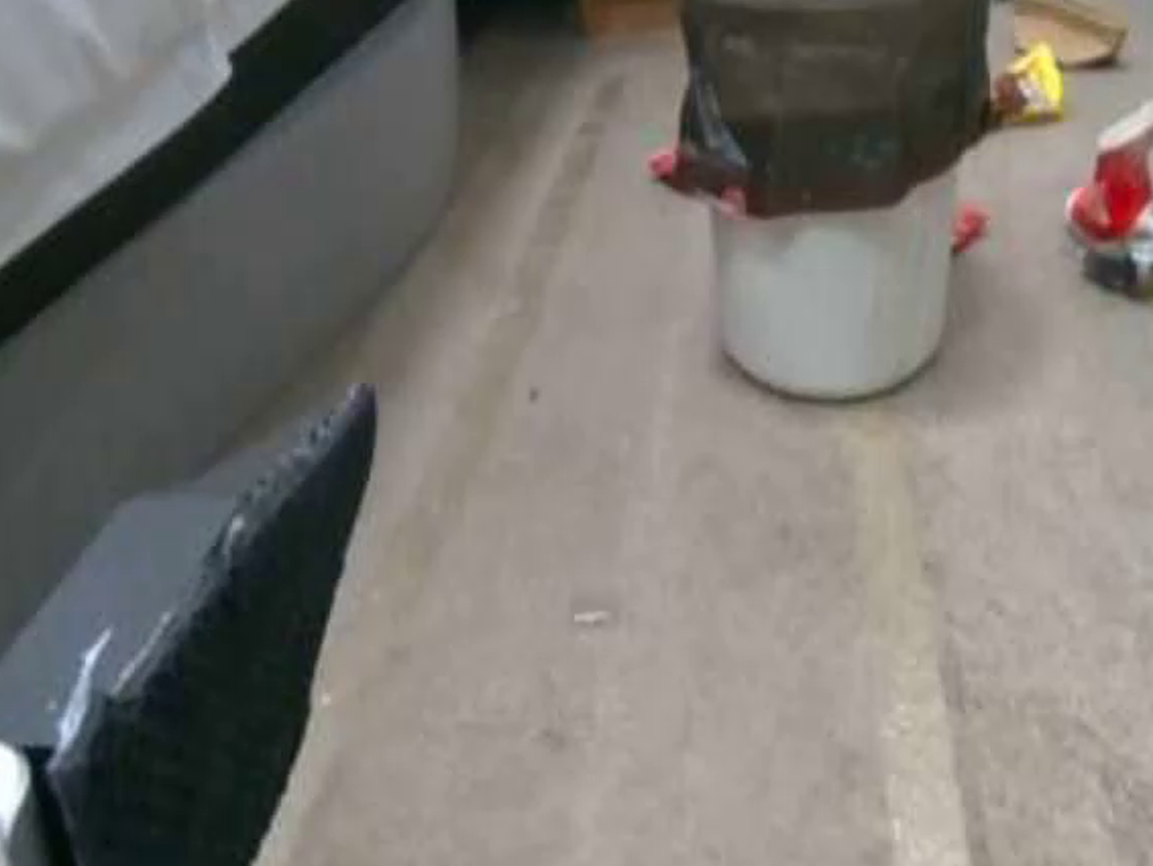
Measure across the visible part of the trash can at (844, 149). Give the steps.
Real size ≈ 22.6 cm
Opposite edges: (679, 155), (968, 145)
Apparent size = sqrt((968 - 679)^2 + (155 - 145)^2) = 289 px
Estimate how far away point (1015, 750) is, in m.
0.559
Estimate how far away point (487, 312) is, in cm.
101.7
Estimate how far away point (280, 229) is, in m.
0.909
